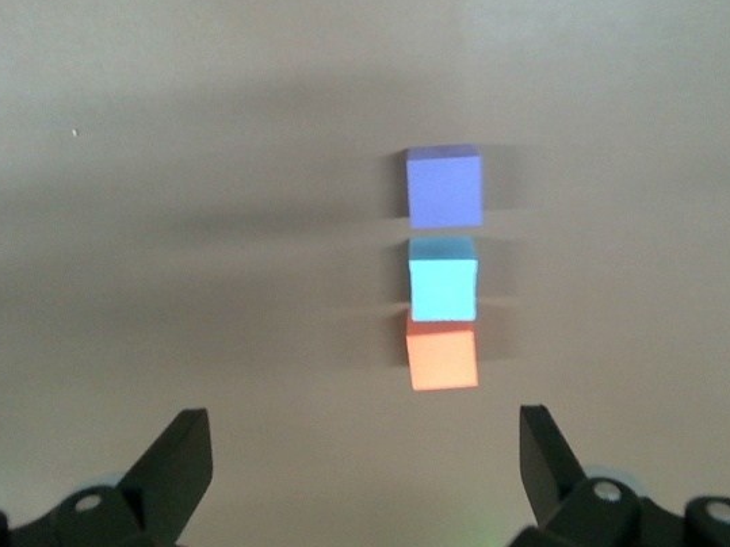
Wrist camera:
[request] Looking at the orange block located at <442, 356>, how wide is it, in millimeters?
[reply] 65mm.
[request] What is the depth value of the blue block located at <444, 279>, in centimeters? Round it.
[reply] 47cm.
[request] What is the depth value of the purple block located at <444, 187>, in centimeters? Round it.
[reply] 44cm.
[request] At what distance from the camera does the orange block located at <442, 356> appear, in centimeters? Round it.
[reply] 50cm.
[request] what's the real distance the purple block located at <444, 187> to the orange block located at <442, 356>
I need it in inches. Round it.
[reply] 7in.
